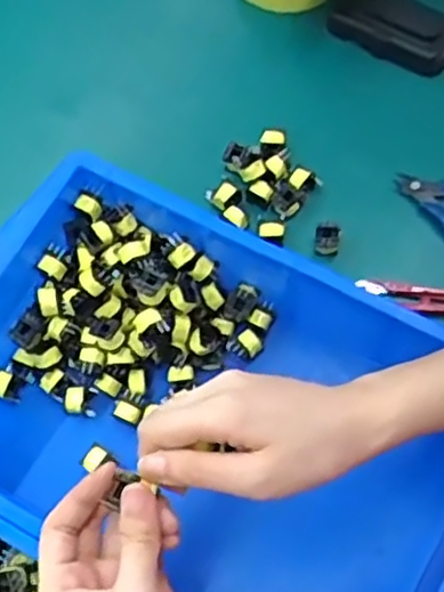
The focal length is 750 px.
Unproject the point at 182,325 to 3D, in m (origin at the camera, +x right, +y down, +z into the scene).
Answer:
(-0.027, 0.021, 0.513)

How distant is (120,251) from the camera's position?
20.40 inches

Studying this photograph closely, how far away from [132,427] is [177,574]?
0.352 feet

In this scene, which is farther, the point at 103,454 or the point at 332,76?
the point at 332,76

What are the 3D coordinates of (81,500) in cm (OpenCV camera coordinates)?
(-6.9, 10.0, 36.1)

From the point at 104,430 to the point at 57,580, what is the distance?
18.9 centimetres

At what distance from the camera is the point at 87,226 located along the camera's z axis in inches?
20.69

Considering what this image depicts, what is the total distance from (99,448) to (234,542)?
11.4 cm

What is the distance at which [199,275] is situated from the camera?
0.52 meters

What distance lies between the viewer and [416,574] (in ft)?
1.60

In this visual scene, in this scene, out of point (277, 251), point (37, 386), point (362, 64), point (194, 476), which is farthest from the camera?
point (362, 64)

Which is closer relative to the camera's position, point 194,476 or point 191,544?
point 194,476

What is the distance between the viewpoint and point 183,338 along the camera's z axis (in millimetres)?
518

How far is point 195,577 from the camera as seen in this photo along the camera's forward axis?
0.49m

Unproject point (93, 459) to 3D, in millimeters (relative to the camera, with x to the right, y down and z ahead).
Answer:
(-89, 112, 509)

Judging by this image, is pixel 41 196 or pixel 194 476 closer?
pixel 194 476

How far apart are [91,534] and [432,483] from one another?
25.0cm

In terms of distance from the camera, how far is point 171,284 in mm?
511

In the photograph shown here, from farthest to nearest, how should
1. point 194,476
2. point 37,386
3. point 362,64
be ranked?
point 362,64 > point 37,386 > point 194,476

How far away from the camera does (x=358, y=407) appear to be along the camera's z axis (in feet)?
1.24

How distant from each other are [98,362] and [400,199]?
0.26m

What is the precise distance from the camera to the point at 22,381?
0.54 m

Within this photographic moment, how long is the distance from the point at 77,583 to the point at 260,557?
0.19 metres
